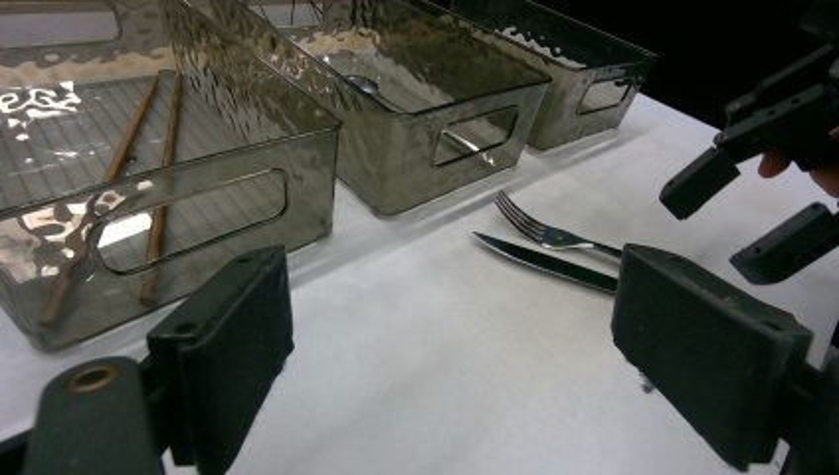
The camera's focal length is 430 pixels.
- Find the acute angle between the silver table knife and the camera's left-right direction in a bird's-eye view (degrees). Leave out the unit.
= 17
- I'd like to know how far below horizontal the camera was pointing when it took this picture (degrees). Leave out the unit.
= 41
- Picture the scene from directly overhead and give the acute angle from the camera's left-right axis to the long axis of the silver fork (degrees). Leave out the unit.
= 34
